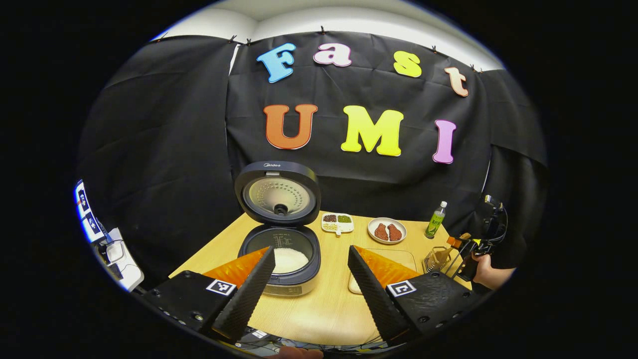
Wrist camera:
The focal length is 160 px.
depth from camera for the spot at pixel (445, 172)
Use cm. Number only.
71.1
What's the straight distance from the spot at pixel (404, 112) over to the spot at pixel (370, 135) in cm? Number only.
26.1
Guess how far the spot at pixel (425, 122) is from the lens. Use cm. Number only.
69.3
Could you tell me how far apart the spot at pixel (377, 283) and the spot at pixel (238, 236) really are in cm? Number only.
64.9
Report the depth value at the spot at pixel (370, 135). Use cm. Number only.
78.1
Find the distance between the spot at pixel (443, 238) and the camera. Use cm. Number only.
54.5
Tell me the distance between the spot at pixel (425, 122) and the spot at pixel (443, 238). Use cm. Number only.
71.1
What's the distance from my viewpoint to the spot at pixel (404, 112) in cm? Number only.
70.3
